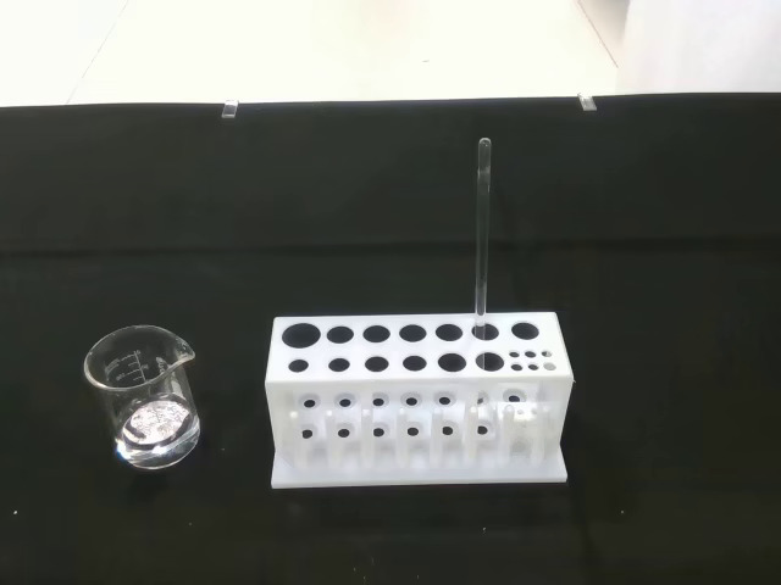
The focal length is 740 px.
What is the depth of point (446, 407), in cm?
58.5
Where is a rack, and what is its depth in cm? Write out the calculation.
Pixel: (415, 390)
Endpoints: (268, 402), (569, 395)
Span in the image = √((569 - 268)² + (402 - 395)²) = 301 px
True span ≈ 22.7 cm
Distance from the camera = focal length × true span / span in the image = 740 × 22.7 / 301 = 55.8 cm
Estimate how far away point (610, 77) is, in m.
2.543
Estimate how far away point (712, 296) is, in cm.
74.7
